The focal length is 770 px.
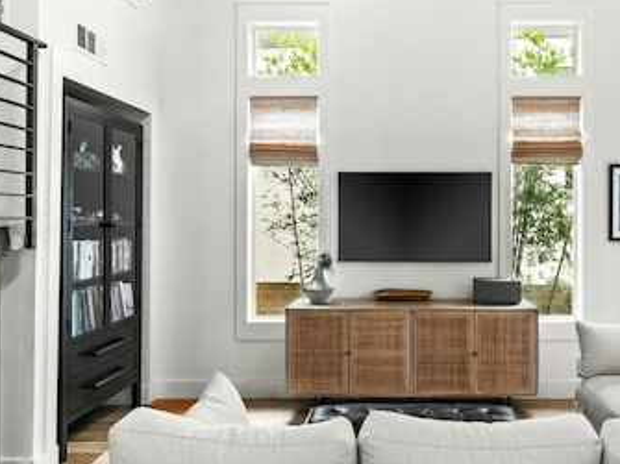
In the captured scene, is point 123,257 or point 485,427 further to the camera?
point 123,257

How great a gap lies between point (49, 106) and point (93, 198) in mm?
846

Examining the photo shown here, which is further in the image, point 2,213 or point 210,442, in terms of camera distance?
point 2,213

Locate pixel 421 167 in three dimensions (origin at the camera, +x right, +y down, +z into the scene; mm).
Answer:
(831, -484, 5702)

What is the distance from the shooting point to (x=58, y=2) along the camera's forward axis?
4.23 metres

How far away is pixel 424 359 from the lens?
526cm

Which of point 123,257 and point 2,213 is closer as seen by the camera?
point 2,213

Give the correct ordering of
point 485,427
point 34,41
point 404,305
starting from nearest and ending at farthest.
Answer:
point 485,427, point 34,41, point 404,305

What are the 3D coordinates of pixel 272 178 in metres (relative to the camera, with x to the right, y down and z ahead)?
(-0.27, -0.41, 5.97)

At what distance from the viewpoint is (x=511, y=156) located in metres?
5.61

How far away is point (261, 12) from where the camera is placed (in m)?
5.84

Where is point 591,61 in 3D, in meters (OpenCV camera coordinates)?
(2.10, -1.28, 5.53)

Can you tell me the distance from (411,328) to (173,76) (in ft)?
8.46

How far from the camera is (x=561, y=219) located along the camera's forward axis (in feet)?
18.7

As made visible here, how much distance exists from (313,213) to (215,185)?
0.76m

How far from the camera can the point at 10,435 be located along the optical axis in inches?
163

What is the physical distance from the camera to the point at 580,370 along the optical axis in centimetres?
433

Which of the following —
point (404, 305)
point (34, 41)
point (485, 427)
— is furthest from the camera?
point (404, 305)

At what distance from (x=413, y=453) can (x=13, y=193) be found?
294 centimetres

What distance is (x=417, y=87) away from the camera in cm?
568

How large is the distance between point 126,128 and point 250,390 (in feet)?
6.91

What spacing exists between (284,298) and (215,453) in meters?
4.16

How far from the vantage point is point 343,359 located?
17.4 feet
